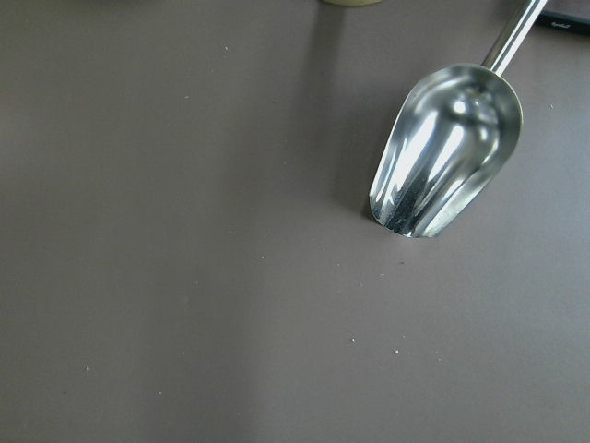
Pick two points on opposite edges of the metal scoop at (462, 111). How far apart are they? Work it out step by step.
True size ≈ 9.5 cm
Edges: (413, 89), (517, 137)
Size in the image = √((517 - 413)² + (137 - 89)²) = 115 px
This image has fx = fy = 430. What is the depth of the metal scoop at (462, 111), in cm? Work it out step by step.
Distance from the camera = focal length × true size / size in the image = 430 × 9.5 / 115 = 35.5 cm
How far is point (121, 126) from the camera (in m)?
0.377
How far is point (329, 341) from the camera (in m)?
0.373
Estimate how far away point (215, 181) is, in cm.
37.7
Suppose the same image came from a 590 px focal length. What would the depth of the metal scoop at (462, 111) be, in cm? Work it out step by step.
Distance from the camera = focal length × true size / size in the image = 590 × 9.5 / 115 = 48.7 cm
